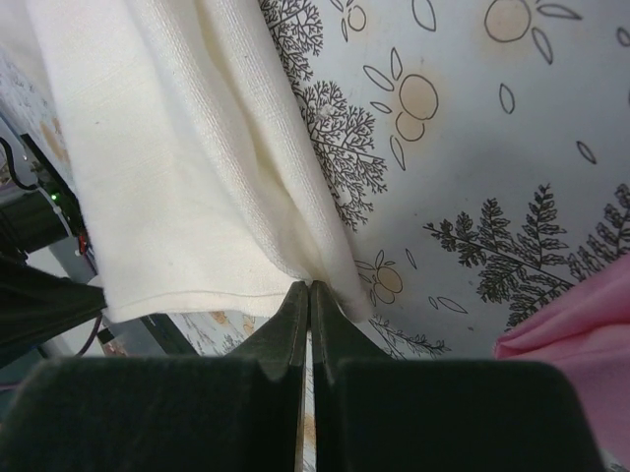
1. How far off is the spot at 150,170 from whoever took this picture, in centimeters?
19.5cm
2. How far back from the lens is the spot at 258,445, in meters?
0.042m
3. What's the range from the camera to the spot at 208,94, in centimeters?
12.5cm
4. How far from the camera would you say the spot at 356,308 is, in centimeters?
14.0cm
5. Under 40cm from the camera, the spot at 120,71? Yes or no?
Yes
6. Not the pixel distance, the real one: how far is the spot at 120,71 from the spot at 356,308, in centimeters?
15.5cm
